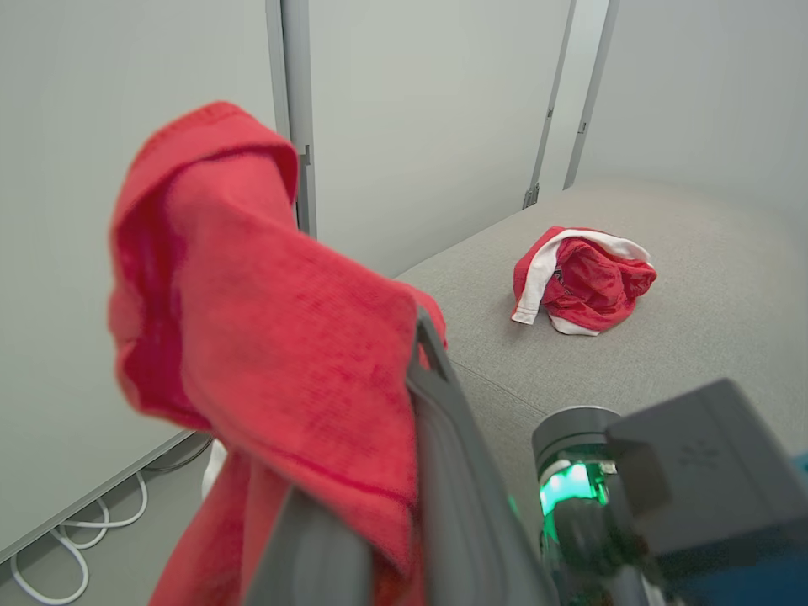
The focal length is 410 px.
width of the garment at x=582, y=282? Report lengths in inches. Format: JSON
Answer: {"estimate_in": 5}
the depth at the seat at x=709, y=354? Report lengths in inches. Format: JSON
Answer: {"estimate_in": 19}
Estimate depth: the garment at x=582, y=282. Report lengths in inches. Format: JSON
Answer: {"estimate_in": 19}
